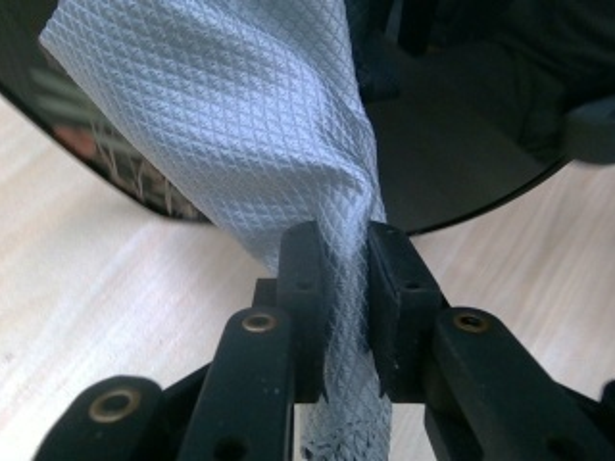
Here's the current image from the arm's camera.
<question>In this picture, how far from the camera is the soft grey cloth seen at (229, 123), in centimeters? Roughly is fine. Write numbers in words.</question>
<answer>nine centimetres</answer>
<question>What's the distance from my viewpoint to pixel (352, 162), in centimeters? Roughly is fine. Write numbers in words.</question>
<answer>nine centimetres</answer>
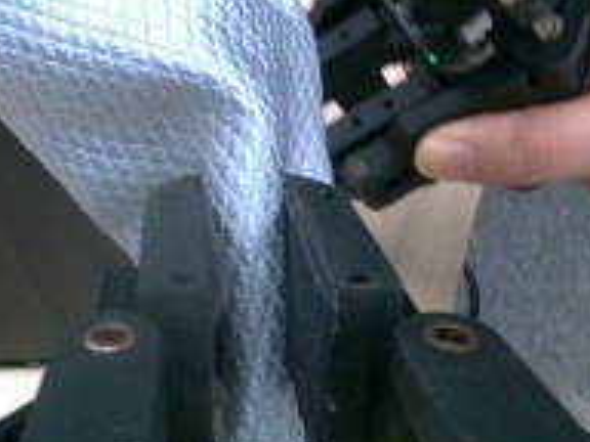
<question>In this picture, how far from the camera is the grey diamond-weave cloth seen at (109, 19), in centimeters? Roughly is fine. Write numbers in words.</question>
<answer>nine centimetres</answer>
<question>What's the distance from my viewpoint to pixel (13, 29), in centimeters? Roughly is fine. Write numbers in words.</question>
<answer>nine centimetres</answer>
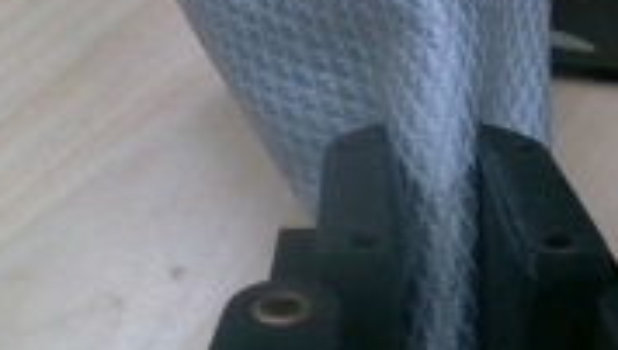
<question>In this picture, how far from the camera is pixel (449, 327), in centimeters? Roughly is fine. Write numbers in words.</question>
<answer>nine centimetres</answer>
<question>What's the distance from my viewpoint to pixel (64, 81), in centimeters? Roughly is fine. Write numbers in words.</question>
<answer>nineteen centimetres</answer>
